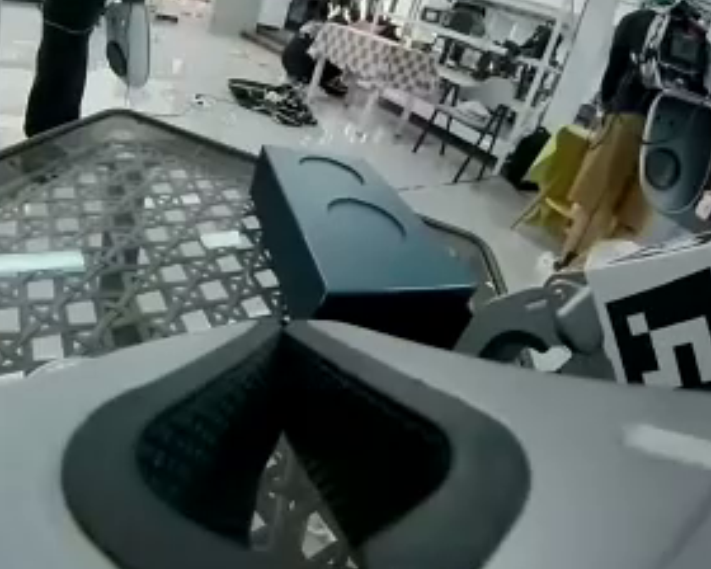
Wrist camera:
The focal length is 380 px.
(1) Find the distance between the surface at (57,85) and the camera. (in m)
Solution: It's about 1.051 m away.
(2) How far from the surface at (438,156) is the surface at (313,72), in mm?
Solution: Around 1339 mm.
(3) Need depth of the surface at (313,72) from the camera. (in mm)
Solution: 3056 mm or so.
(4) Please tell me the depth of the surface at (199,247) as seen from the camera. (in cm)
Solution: Its depth is about 37.5 cm.
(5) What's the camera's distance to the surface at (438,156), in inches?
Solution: 123.5 in.
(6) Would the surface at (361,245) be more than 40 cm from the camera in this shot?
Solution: no
